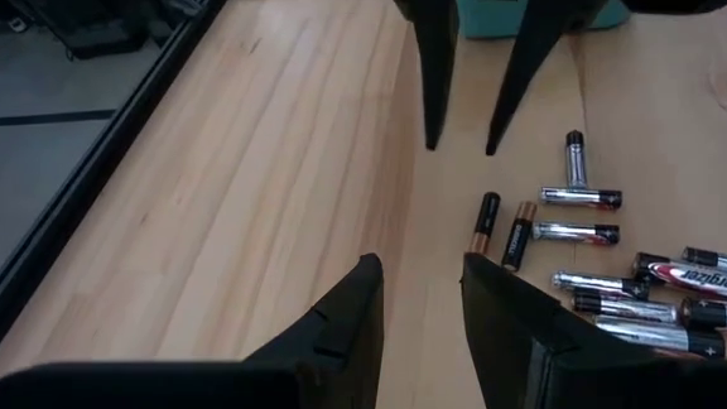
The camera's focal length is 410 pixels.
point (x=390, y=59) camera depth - 36 cm
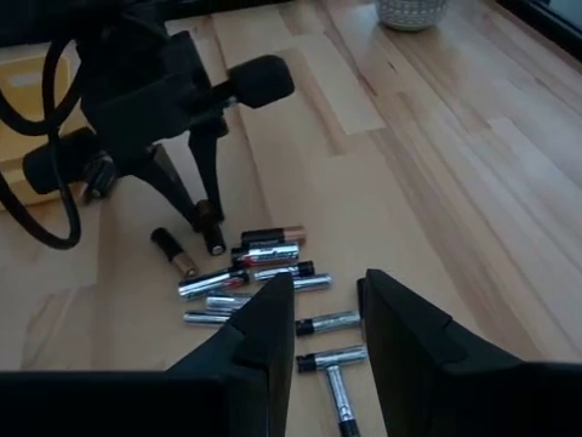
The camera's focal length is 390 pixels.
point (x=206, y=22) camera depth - 54 cm
